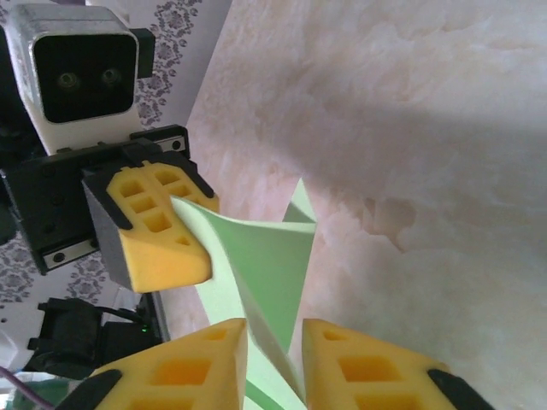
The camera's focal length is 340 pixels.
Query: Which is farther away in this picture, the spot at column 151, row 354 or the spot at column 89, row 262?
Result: spot at column 89, row 262
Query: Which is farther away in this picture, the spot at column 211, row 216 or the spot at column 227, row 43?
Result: spot at column 227, row 43
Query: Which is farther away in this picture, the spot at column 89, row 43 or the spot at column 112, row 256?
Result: spot at column 112, row 256
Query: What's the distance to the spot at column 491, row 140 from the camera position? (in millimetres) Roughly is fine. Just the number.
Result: 159
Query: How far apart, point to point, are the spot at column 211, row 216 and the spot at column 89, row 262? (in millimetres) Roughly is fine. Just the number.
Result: 714
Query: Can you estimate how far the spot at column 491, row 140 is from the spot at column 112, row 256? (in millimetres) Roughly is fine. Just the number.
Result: 188
